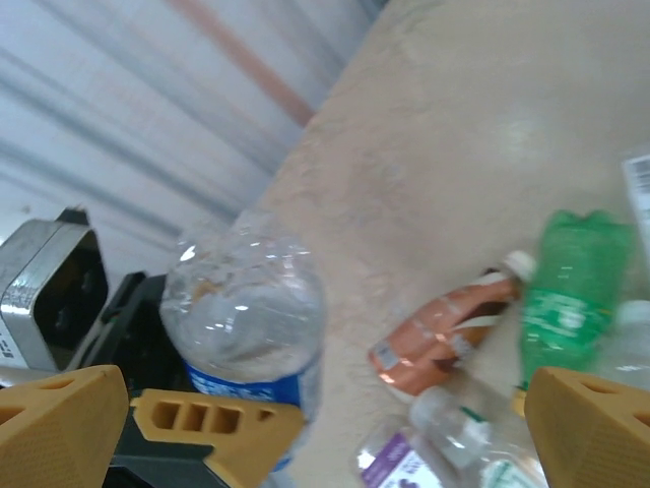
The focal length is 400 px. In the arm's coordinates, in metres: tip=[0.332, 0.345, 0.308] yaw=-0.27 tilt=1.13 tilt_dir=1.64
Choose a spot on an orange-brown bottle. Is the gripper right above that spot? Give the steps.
Orange-brown bottle: pixel (447, 329)
Going straight down, the gripper lands at: (556, 453)
Offset right in the picture ≈ -0.048 m
Offset up in the picture ≈ 0.090 m
Picture right, in the arm's axes = (cos(yaw), sin(yaw)) = (cos(-0.27), sin(-0.27)) = (0.964, -0.267)
Picture up, in the arm's axes = (-sin(yaw), cos(yaw)) = (0.267, 0.964)
Move = offset right × picture right + offset up × picture up = -0.048 × (0.964, -0.267) + 0.090 × (0.267, 0.964) = (-0.022, 0.100) m
New position = tip + move = (0.332, 0.345) + (-0.022, 0.100) = (0.310, 0.445) m
Length of the move = √((-0.022)² + 0.100²) = 0.102 m
Lined up (within 0.02 m)? 0.102 ≥ 0.02, so no
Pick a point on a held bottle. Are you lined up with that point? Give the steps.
Held bottle: pixel (249, 316)
Going straight down, the gripper lands at: (556, 453)
Offset right in the picture ≈ -0.048 m
Offset up in the picture ≈ 0.034 m
Picture right, in the arm's axes = (cos(yaw), sin(yaw)) = (cos(-0.27), sin(-0.27)) = (0.964, -0.267)
Picture up, in the arm's axes = (-sin(yaw), cos(yaw)) = (0.267, 0.964)
Move = offset right × picture right + offset up × picture up = -0.048 × (0.964, -0.267) + 0.034 × (0.267, 0.964) = (-0.037, 0.046) m
New position = tip + move = (0.332, 0.345) + (-0.037, 0.046) = (0.295, 0.391) m
Length of the move = √((-0.037)² + 0.046²) = 0.059 m
Lined up (within 0.02 m)? 0.059 ≥ 0.02, so no
